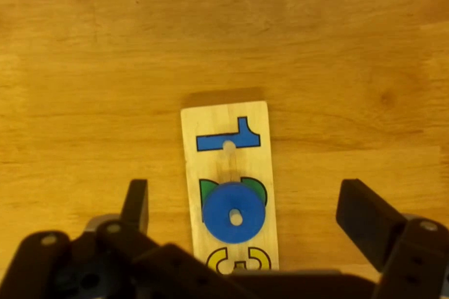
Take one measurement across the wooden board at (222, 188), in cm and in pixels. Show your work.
True span: about 5.5 cm
Endpoints: (188, 192), (272, 184)
Apparent span = sqrt((272 - 188)^2 + (192 - 184)^2) = 84 px
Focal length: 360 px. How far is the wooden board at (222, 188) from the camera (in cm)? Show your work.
Distance = focal length * true span / apparent span = 360 * 5.5 / 84 = 23.6 cm
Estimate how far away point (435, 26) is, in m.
0.224
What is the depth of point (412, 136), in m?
0.231
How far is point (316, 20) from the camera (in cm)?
22.7
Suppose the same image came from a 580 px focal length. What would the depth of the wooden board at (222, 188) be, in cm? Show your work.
Distance = focal length * true span / apparent span = 580 * 5.5 / 84 = 38.0 cm
